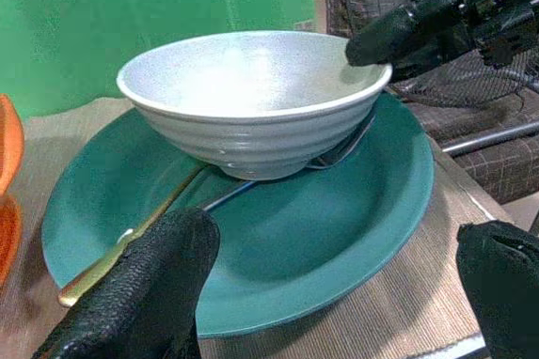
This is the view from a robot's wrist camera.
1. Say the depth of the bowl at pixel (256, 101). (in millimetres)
263mm
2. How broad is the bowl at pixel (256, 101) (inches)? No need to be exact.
4in
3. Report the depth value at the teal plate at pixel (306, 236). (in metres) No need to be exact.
0.21m
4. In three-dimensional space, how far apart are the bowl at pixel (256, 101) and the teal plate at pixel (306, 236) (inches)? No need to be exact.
4in
